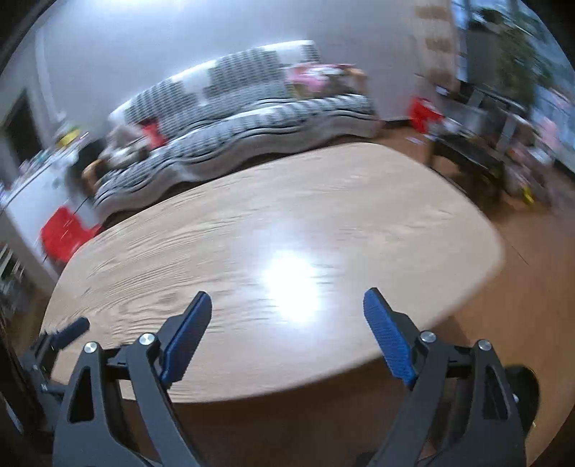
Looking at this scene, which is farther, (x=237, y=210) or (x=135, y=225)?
(x=135, y=225)

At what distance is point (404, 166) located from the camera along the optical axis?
449 millimetres

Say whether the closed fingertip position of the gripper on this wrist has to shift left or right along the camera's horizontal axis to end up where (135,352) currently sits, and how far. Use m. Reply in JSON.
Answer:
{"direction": "left", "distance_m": 0.058}

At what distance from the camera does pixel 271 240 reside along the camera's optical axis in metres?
0.36

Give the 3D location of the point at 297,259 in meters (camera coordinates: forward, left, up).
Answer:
(0.317, -0.013, -0.035)

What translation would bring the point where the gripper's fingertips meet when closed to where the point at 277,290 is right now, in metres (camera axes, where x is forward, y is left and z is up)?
(0.154, 0.015, -0.036)

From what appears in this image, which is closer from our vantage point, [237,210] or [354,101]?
[237,210]

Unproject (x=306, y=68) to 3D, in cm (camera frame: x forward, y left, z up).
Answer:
(111.4, -11.0, 107.2)

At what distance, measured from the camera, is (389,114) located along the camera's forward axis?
1703mm

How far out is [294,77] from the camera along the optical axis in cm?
113.4

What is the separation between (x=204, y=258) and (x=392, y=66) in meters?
2.18

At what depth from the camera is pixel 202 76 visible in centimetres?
111.0

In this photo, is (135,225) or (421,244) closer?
(421,244)

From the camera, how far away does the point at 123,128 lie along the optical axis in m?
0.99

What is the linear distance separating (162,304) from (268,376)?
0.694 ft

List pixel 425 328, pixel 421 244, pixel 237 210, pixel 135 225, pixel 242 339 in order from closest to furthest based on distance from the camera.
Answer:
pixel 425 328
pixel 242 339
pixel 421 244
pixel 237 210
pixel 135 225

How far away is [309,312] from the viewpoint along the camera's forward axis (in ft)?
0.82

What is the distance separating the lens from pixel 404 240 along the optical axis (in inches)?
11.68

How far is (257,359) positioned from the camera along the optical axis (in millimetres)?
218

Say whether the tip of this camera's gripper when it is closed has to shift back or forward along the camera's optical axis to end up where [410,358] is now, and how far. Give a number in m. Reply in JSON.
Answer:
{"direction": "back", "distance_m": 0.067}

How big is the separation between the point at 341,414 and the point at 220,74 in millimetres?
1815

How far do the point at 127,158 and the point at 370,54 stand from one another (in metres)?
2.00

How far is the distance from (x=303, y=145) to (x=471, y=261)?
898 mm

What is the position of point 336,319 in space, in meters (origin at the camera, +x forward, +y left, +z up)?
(0.237, -0.055, -0.097)

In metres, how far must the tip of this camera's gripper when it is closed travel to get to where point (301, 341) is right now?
0.13

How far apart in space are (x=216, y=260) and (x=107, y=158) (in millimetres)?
1272

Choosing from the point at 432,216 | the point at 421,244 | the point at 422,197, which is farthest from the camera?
the point at 422,197
